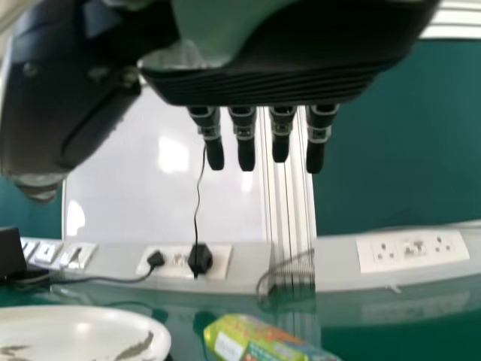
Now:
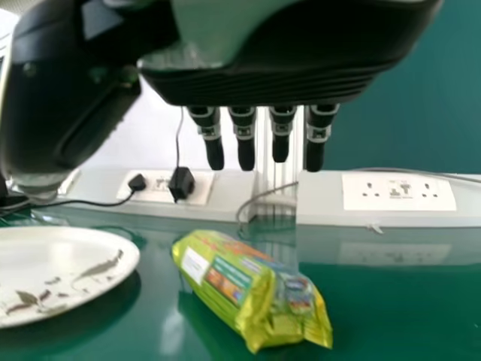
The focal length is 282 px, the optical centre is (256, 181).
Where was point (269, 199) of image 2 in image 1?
[287, 269]
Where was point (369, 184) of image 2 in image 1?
[383, 245]
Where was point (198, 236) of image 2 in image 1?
[228, 321]
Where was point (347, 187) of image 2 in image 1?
[362, 251]
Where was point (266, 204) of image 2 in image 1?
[284, 273]
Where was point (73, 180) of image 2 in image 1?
[91, 254]
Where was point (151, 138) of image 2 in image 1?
[167, 214]
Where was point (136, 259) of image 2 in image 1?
[168, 342]
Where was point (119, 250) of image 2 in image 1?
[149, 332]
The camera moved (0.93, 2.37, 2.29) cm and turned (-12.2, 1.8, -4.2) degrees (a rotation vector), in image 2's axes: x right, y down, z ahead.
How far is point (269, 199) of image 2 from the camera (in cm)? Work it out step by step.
In image 1: (287, 269)
Lens distortion: small
Without the rotation = (287, 269) rotated by (12.2, -1.8, 4.2) degrees = (273, 208)
Parallax in y = 208 - 199 = 9 px, too small to triangulate
Estimated depth ~ 56.6 cm
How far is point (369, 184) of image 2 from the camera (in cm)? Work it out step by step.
In image 1: (383, 245)
Lens distortion: too large to triangulate
Estimated depth ~ 49.8 cm
